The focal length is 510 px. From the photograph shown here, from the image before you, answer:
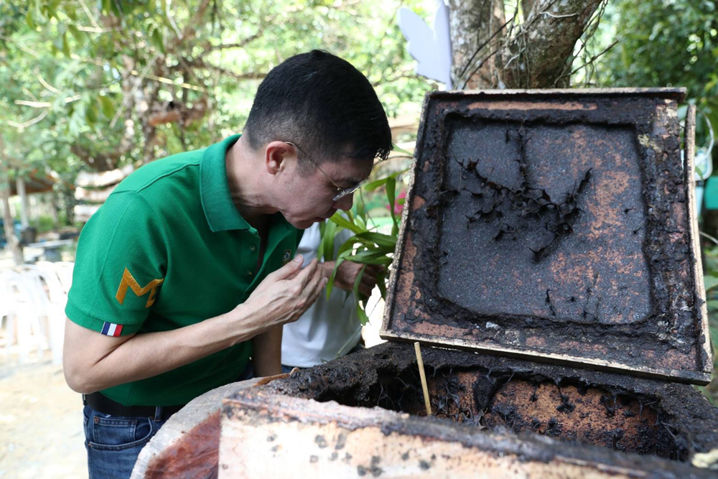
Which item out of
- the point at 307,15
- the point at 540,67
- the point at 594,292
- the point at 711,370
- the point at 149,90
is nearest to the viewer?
the point at 711,370

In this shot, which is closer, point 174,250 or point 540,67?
point 174,250

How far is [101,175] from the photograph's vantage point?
902cm

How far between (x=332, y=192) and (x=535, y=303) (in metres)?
0.73

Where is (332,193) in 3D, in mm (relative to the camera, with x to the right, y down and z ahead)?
(-76, -133, 1479)

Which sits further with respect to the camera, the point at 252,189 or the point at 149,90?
the point at 149,90

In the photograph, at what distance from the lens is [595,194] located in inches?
67.2

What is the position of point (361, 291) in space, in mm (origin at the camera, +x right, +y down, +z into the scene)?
(11, 227, 2256)

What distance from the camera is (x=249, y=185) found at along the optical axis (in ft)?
4.98

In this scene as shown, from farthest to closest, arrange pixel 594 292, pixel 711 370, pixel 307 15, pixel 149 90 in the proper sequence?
pixel 307 15 → pixel 149 90 → pixel 594 292 → pixel 711 370

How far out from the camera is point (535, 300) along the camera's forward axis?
64.0 inches

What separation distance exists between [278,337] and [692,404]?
1.30m

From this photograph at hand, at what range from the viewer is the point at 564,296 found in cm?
160

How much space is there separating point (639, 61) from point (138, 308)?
707cm

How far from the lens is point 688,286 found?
1480 millimetres

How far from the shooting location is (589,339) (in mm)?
1504

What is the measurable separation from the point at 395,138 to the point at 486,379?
19.7 ft

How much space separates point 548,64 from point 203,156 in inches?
53.3

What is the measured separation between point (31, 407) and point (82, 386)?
3.80m

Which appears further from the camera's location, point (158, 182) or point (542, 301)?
point (542, 301)

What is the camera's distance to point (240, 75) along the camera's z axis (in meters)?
5.81

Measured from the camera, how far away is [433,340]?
1587 mm

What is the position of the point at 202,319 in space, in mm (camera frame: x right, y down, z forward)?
(-463, 238, 1521)
